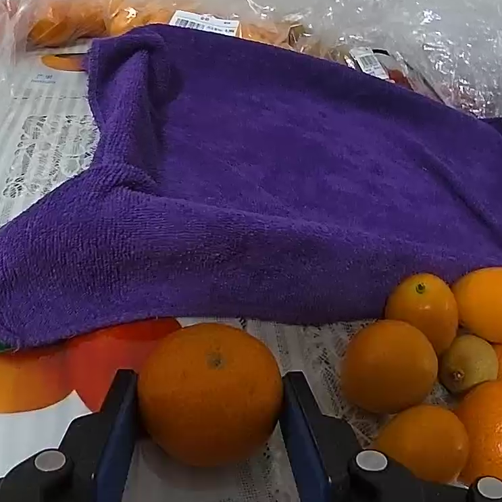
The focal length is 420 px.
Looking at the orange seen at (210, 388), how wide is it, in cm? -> 3.8 cm.
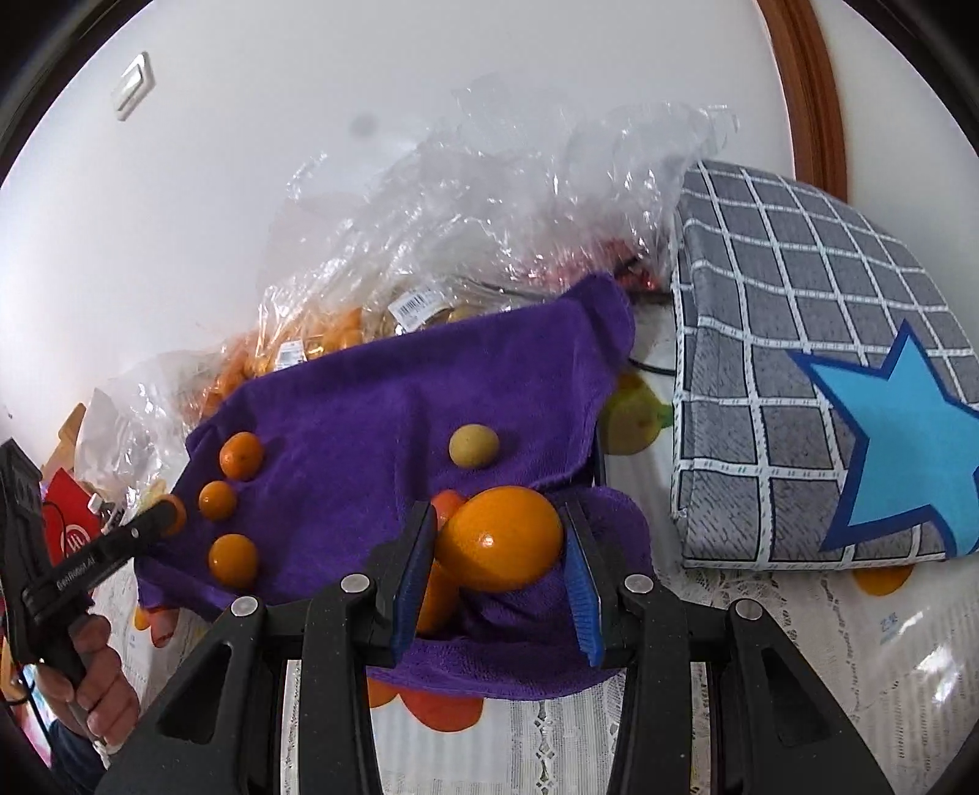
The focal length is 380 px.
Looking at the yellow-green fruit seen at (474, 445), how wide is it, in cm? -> 2.6 cm.
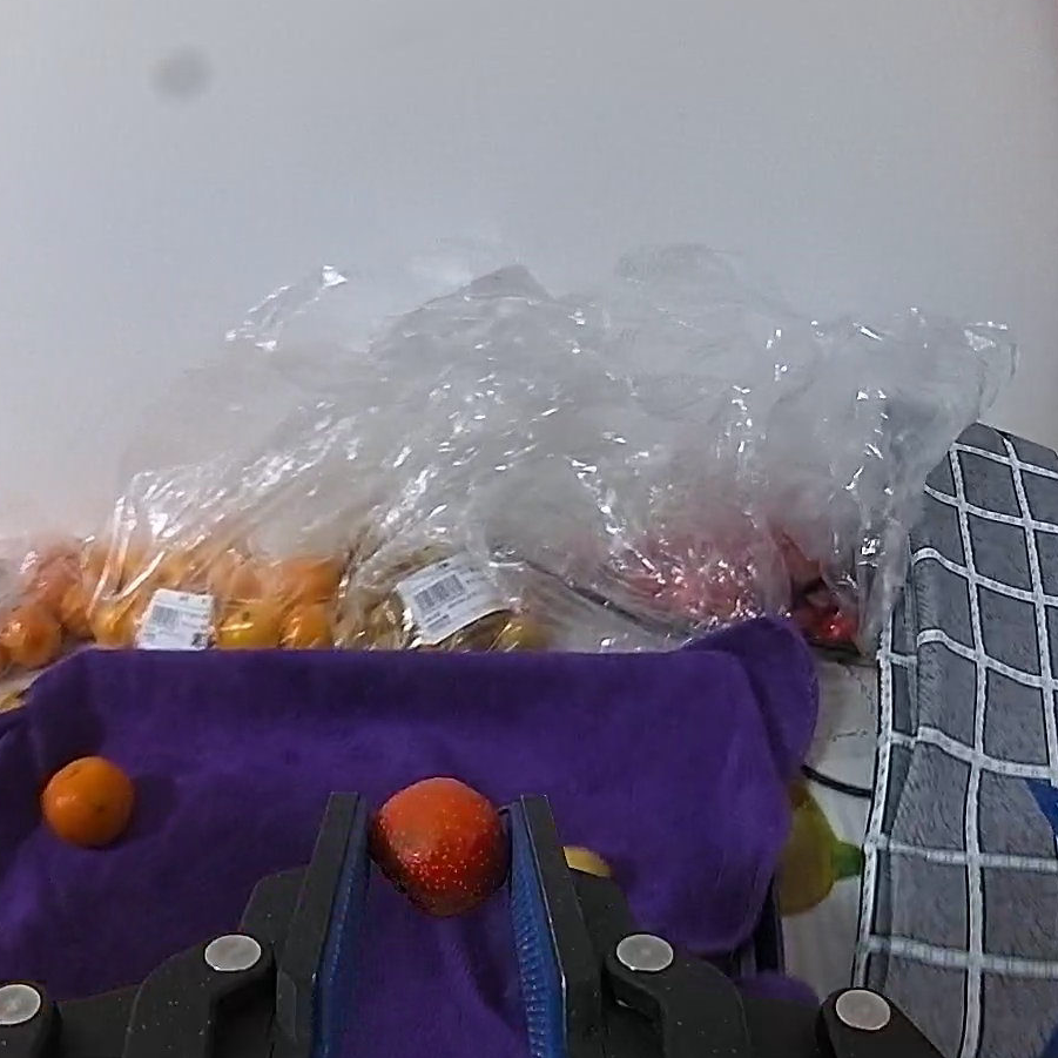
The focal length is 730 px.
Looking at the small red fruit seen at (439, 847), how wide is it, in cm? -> 2.0 cm.
